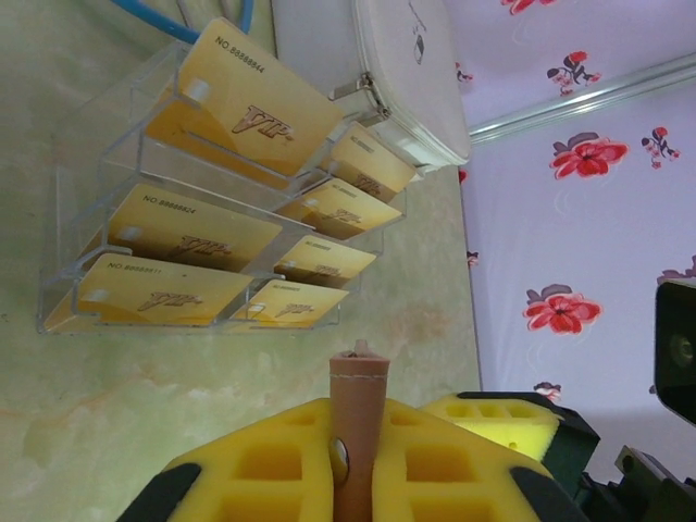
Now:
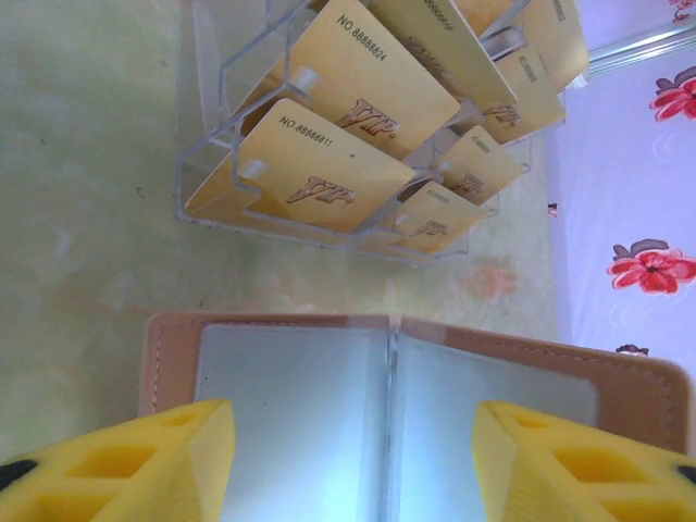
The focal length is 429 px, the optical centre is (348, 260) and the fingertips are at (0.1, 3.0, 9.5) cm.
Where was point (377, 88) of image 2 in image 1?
[197, 228]
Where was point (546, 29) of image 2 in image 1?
[359, 159]
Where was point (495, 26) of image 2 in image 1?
[305, 168]
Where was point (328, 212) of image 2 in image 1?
[182, 312]
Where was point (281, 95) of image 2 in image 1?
[102, 251]
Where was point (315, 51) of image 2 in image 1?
[131, 217]
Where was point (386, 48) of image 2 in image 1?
[193, 206]
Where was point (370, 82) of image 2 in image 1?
[188, 226]
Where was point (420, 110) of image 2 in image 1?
[244, 235]
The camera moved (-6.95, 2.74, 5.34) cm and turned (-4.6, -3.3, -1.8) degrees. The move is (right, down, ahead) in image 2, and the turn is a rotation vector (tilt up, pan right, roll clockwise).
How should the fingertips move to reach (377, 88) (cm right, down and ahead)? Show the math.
Same point in image 1: (197, 228)
Lens distortion: small
Corrected for the turn = (197, 228) rotated by (4.6, 3.3, 1.8) degrees = (225, 190)
Shift in x = 225 − 377 = -152 px
Pixels from centre = 225 − 348 = -123 px
Depth = (focal length × move right − pixels from centre × move ahead) ÷ shift = (429 × (-6.95) − (-123) × 5.34) ÷ (-152) = (-2981.55 − (-656.82)) ÷ (-152) = -2324.73 ÷ (-152) = 15.3 cm
Right of the camera = (x − centre x) × depth ÷ focal length = (377 − 348) × 15.3 ÷ 429 = 1.0 cm
Down from the camera = (y − centre y) × depth ÷ focal length = (88 − 260) × 15.3 ÷ 429 = -6.1 cm
Offset = (right, down, depth) − fingertips = (1.0, -6.1, 15.3) − (0.1, 3.0, 9.5) = (0.9, -9.1, 5.8) cm
Between the fingers? no
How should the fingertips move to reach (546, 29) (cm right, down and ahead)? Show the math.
Same point in image 1: (359, 159)
Lens distortion: small
Corrected for the turn = (359, 159) rotated by (4.6, 3.3, 1.8) degrees = (388, 122)
Shift in x = 388 − 546 = -158 px
Pixels from centre = 388 − 348 = 40 px
Depth = (focal length × move right − pixels from centre × move ahead) ÷ shift = (429 × (-6.95) − 40 × 5.34) ÷ (-158) = (-2981.55 − 213.6) ÷ (-158) = -3195.15 ÷ (-158) = 20.2 cm
Right of the camera ≈ 9.5 cm
Down from the camera ≈ -11.0 cm
Offset = (right, down, depth) − fingertips = (9.5, -11.0, 20.2) − (0.1, 3.0, 9.5) = (9.4, -14.0, 10.7) cm
Between the fingers? no
